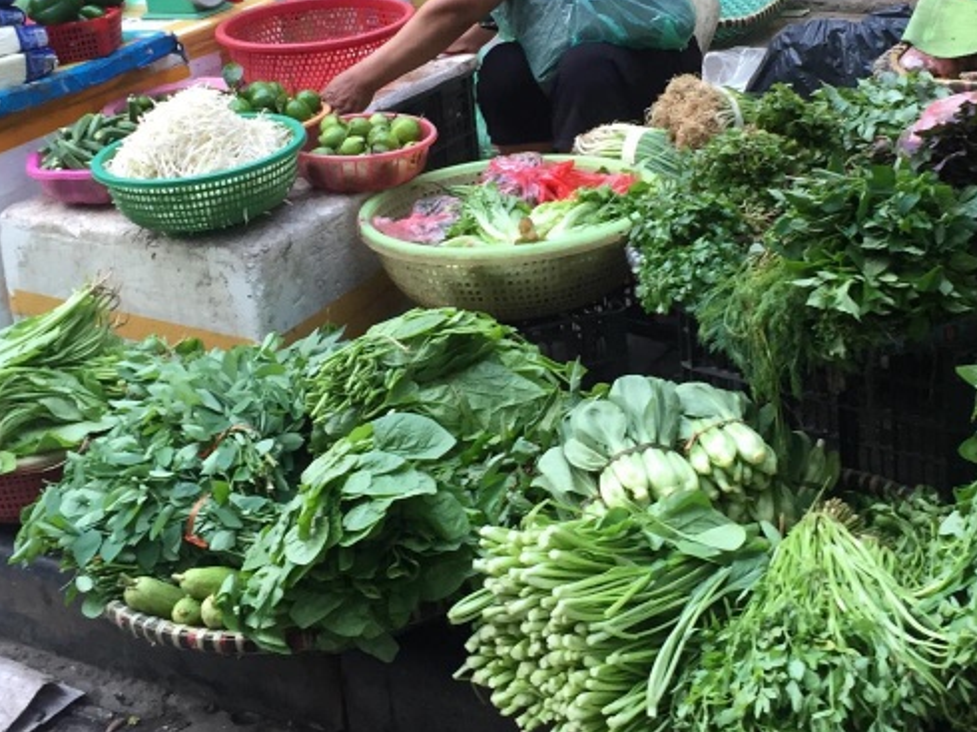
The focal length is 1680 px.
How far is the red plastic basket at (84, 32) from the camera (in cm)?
455.9
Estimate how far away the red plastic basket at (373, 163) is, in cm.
408.6
